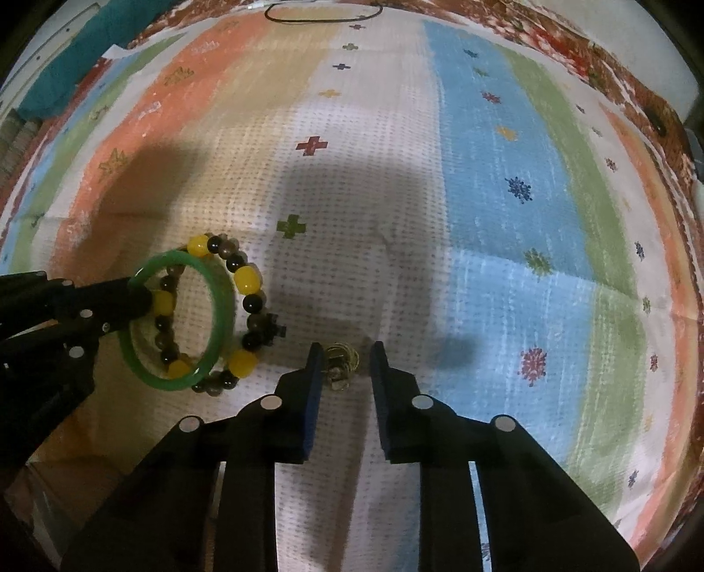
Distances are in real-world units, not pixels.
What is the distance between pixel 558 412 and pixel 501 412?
4.7 centimetres

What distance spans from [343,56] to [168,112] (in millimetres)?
173

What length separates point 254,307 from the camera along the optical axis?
0.12 meters

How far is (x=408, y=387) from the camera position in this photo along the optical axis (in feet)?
0.28

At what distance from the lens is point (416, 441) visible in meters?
0.07

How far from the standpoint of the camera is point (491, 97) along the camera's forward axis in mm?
183

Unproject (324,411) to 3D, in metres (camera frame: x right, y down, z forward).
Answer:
(-0.012, 0.056, 0.114)

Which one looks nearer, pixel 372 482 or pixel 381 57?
pixel 372 482

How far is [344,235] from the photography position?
13.7 centimetres

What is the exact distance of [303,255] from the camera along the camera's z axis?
0.13 metres

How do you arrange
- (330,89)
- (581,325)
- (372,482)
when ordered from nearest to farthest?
(372,482) < (581,325) < (330,89)

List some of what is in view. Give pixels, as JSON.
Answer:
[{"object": "green bangle", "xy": [219, 299]}]

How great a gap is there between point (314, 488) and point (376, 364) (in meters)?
0.07

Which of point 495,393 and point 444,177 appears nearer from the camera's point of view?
point 495,393

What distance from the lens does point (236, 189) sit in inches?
5.66

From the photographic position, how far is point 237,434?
2.45 inches

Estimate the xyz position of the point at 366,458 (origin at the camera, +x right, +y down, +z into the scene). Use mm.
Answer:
(7, 79, 108)

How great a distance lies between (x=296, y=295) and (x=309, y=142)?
100 mm
